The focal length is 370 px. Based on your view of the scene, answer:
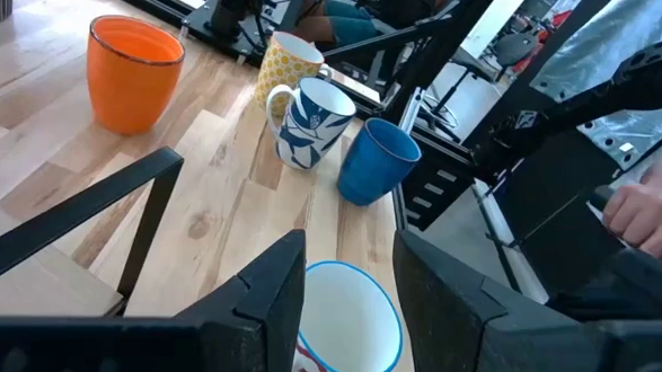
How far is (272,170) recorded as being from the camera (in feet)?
1.60

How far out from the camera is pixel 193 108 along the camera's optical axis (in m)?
0.50

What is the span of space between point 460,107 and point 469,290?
12.169ft

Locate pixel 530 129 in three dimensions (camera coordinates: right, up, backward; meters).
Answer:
(0.385, 0.110, -0.710)

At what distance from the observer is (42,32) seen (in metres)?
0.46

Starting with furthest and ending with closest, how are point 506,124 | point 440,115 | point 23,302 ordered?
1. point 440,115
2. point 506,124
3. point 23,302

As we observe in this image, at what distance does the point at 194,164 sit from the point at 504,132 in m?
0.62

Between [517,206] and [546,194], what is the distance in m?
0.24

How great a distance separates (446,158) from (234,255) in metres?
0.55

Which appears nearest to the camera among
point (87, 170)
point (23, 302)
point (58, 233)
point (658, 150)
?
point (58, 233)

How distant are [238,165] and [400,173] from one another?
209mm

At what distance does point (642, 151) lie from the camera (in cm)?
194.0

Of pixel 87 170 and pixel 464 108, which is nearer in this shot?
pixel 87 170

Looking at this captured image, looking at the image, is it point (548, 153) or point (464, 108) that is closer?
point (548, 153)

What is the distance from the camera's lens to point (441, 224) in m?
2.37

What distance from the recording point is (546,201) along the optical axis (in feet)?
7.91

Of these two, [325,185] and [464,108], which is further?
[464,108]

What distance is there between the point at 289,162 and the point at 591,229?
2.21 m

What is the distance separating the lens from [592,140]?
7.265 ft

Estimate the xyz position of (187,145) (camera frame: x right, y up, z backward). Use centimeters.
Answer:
(-17.5, 4.9, -44.1)

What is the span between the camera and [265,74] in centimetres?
56.1

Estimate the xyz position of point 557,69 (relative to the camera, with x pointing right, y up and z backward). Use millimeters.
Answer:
(1628, 839, -2639)

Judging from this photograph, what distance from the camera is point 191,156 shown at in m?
0.43
